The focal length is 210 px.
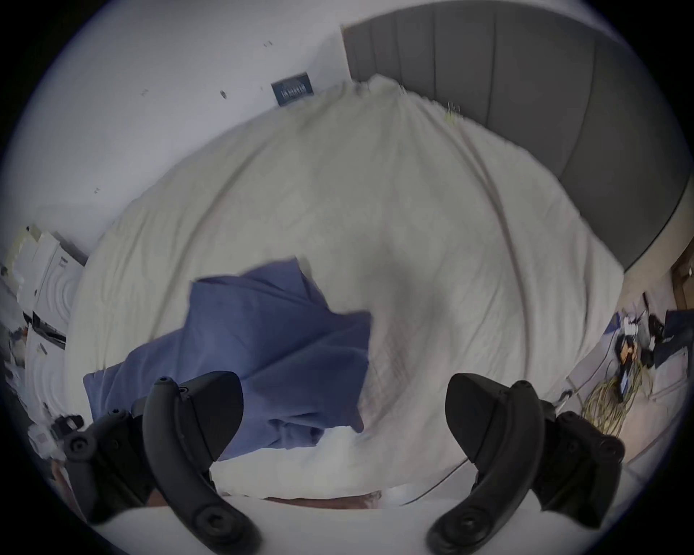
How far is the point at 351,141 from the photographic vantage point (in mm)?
302

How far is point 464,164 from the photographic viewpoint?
227mm

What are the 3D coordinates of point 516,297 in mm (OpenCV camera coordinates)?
(163, 19, 153)

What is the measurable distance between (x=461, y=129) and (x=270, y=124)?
535 mm

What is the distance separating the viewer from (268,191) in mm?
290

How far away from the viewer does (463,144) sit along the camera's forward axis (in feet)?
0.79

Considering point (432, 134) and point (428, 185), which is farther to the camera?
point (432, 134)

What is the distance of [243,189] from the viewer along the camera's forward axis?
0.31 meters

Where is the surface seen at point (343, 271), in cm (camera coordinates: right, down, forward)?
(-0.4, -0.6, 20.6)

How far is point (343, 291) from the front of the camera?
0.646 ft

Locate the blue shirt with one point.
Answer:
(270, 350)

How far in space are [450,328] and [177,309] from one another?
340 mm

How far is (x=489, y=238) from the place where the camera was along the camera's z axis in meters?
0.18

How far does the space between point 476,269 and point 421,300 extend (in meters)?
0.07

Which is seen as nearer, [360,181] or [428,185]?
[428,185]

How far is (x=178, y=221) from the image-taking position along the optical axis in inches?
12.88

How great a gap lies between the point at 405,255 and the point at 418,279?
2.8cm

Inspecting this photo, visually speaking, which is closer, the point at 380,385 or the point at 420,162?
the point at 380,385
